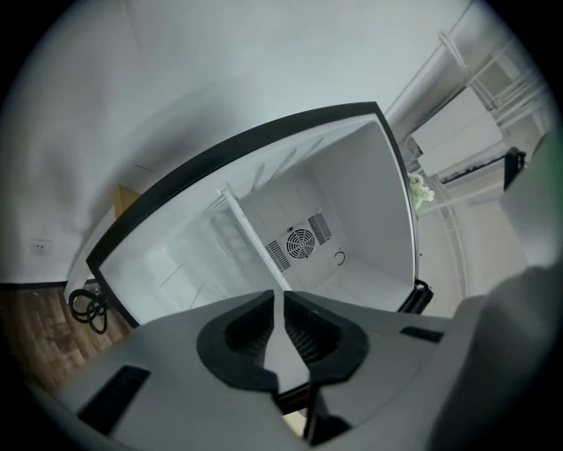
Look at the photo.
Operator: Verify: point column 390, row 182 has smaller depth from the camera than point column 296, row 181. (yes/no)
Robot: yes
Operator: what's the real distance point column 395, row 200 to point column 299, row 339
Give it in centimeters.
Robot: 25.1 centimeters
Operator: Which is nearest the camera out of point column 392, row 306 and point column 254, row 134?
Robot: point column 254, row 134
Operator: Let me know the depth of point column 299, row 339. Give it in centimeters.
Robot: 8.5 centimeters
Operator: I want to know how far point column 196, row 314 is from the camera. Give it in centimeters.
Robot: 6.3 centimeters
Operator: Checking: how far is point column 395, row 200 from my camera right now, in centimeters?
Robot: 19.0 centimeters
